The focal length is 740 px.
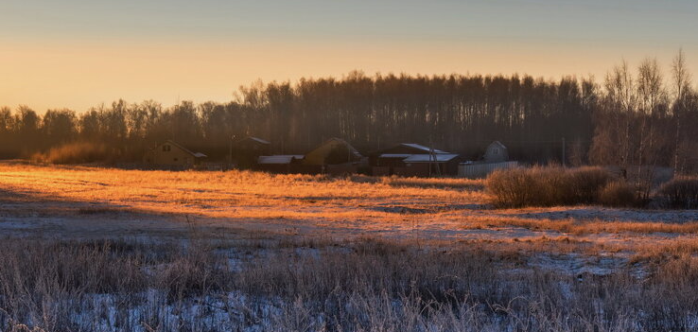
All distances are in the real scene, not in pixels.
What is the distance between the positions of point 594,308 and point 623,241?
11.5 metres

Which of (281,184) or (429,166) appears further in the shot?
(429,166)

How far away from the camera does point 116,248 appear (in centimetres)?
1489

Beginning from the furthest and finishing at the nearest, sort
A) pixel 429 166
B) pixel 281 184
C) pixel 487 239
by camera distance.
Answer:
pixel 429 166 > pixel 281 184 > pixel 487 239

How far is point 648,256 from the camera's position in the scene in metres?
13.8

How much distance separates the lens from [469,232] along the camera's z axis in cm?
2224

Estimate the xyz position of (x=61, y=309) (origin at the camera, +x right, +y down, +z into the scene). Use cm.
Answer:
(-290, 145, 776)

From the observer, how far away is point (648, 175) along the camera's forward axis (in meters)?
35.2

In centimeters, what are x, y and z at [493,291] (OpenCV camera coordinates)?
(178, 155, 905)

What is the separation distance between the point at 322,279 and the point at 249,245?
6.44 meters

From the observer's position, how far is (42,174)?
7197 cm

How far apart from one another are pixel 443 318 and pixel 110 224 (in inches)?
742

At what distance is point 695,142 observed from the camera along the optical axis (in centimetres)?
4770

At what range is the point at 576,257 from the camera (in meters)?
14.4

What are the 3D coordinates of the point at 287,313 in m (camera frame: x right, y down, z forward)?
(-0.57, 1.36, 6.94)

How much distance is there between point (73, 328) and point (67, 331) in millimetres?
195

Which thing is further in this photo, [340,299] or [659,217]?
[659,217]

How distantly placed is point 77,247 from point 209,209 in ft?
64.3

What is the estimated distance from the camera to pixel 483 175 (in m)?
74.1

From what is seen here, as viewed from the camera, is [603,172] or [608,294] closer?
[608,294]

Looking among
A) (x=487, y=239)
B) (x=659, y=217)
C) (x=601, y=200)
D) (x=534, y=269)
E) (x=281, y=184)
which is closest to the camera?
(x=534, y=269)

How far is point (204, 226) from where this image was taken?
22810 millimetres

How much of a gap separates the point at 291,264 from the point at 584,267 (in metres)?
5.37
